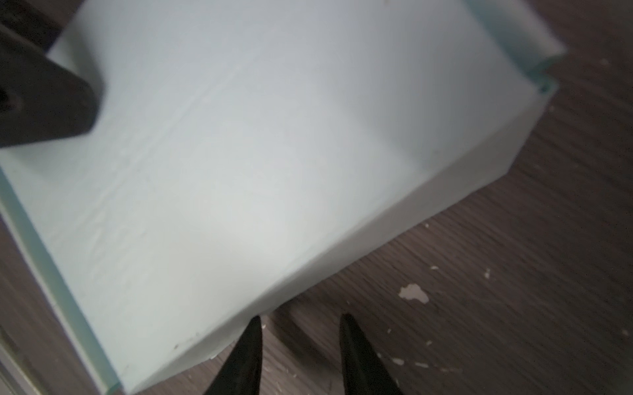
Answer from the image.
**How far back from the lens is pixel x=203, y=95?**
Approx. 0.063 meters

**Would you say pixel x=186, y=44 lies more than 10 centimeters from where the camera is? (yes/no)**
No

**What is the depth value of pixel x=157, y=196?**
Approx. 0.069 meters

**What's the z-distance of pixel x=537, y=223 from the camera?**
Approx. 0.080 meters

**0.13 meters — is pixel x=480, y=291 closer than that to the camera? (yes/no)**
Yes

